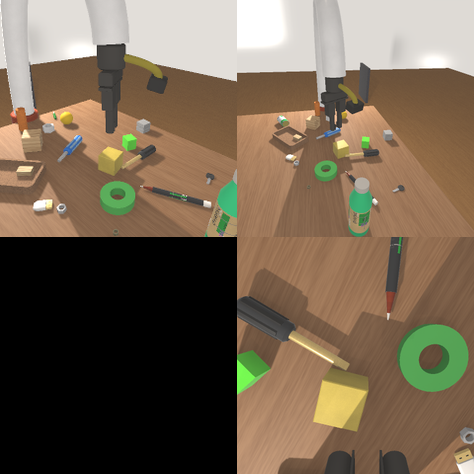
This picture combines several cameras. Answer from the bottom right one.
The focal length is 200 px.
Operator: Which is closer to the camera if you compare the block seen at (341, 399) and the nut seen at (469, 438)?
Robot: block
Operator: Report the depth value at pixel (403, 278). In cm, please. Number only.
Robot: 20.8
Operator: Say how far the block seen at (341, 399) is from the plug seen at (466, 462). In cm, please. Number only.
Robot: 18.0
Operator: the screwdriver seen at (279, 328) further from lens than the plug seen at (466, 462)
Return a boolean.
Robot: False
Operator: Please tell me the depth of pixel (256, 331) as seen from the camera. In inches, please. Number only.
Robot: 8.9
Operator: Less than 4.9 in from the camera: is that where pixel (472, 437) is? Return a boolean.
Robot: False
